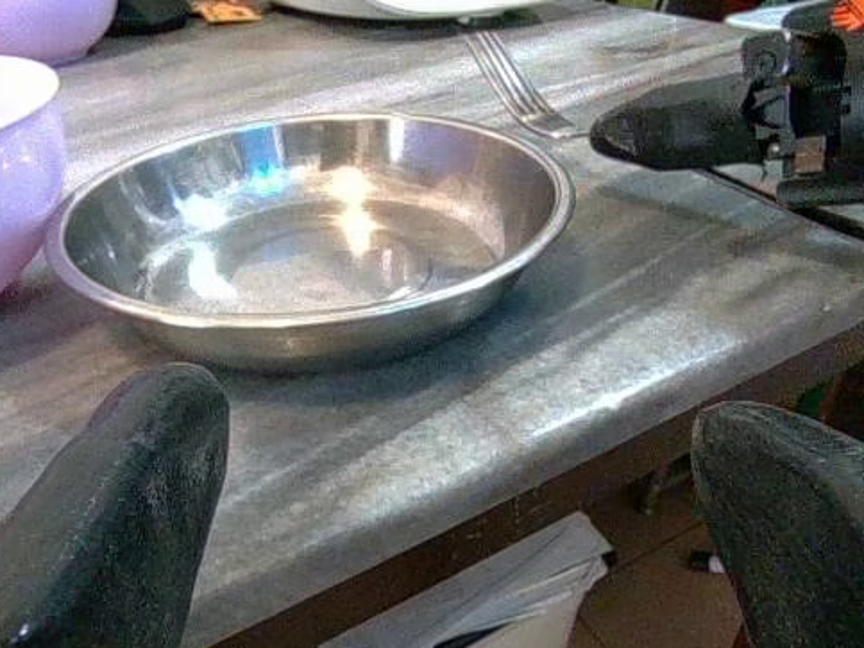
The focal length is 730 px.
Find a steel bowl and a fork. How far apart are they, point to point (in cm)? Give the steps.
Steel bowl: at (310, 242), depth ≈ 25.2 cm
Fork: at (530, 108), depth ≈ 37.8 cm
Offset across the image ≈ 13.5 cm
Depth offset = 37.8 − 25.2 = 12.6 cm
Total distance = √(offset across the image² + depth offset²) = √(13.5² + 12.6²) = 18.5 cm
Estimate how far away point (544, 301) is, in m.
0.22
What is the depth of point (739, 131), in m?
0.23
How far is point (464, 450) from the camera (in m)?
0.17
